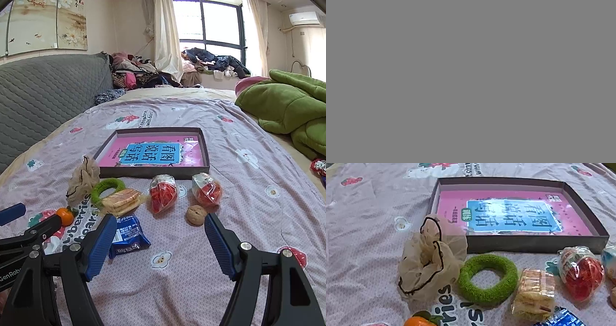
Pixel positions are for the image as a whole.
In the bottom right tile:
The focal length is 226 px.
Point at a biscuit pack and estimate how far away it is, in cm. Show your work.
Location: (534, 296)
Endpoints: (516, 288), (555, 301)
Apparent size = √((555 − 516)² + (301 − 288)²) = 41 px
Actual size ≈ 3.9 cm
Distance from the camera = focal length × actual size / apparent size = 226 × 3.9 / 41 = 21.5 cm
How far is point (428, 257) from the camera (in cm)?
28.1
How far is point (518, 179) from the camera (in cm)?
47.1
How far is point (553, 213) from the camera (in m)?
0.417
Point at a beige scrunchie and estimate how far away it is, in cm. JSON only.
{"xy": [427, 265], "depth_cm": 27.5}
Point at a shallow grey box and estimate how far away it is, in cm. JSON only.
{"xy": [536, 243], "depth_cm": 32.1}
